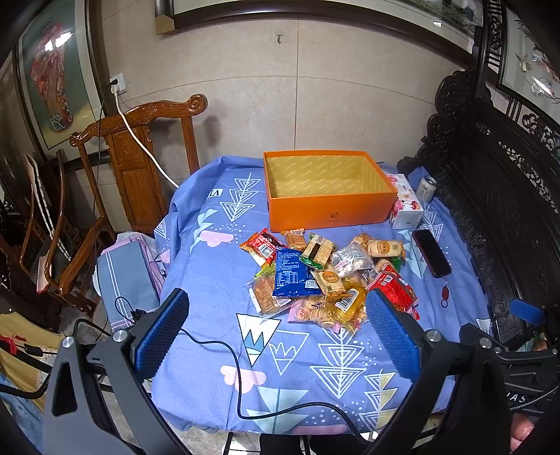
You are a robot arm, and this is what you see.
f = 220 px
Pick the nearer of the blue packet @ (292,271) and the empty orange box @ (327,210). the blue packet
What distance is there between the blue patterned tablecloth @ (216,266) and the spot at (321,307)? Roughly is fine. ~259 mm
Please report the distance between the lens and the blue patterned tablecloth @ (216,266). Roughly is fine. ~496 mm
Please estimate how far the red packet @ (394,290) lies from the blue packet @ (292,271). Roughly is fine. ~213 mm
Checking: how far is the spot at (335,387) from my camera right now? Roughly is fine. ~309 mm
